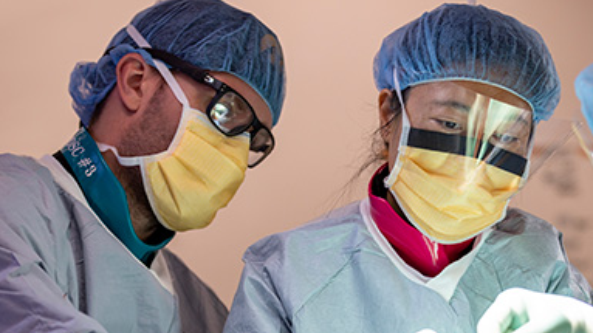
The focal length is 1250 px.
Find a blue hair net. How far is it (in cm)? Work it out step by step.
Pixel: (194, 45)
Edges: (75, 67), (277, 42)
Apparent span = √((277 − 75)² + (67 − 42)²) = 204 px
Actual span ≈ 23.4 cm
Depth = focal length × actual span ÷ apparent span = 1250 × 23.4 ÷ 204 = 143.4 cm
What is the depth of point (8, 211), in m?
1.22
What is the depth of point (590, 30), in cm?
159.2
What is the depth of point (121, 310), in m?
1.35
